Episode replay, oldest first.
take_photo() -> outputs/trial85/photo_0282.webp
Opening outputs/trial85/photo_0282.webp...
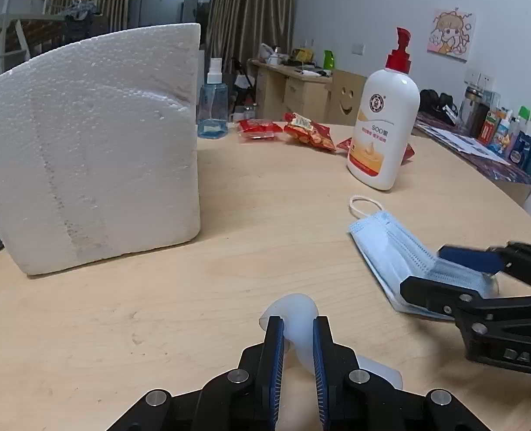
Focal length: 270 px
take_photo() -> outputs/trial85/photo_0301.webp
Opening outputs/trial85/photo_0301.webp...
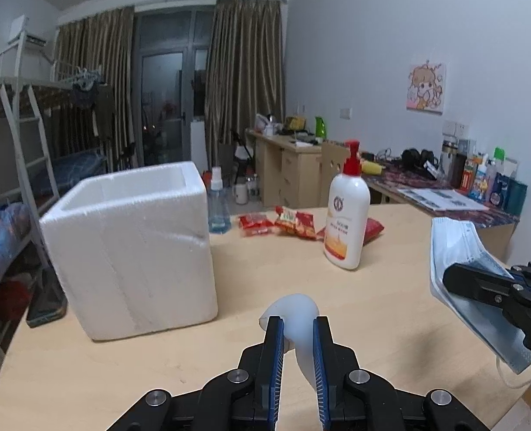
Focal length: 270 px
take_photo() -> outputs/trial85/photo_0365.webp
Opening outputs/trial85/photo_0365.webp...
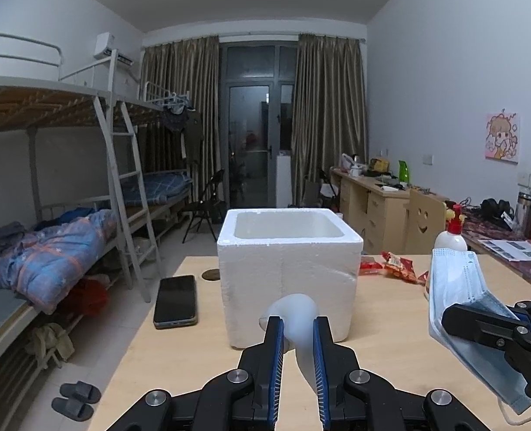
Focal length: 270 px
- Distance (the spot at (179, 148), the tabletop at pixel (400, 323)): 377.6 centimeters.
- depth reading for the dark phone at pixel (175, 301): 45.3 centimeters.
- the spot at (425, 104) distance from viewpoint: 195.5 centimeters.
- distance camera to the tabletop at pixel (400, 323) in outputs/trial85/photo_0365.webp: 38.1 centimeters.
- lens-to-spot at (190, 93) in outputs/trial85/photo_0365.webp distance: 348.8 centimeters.
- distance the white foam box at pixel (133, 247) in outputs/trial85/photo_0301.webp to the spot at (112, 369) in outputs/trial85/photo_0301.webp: 13.9 centimeters.
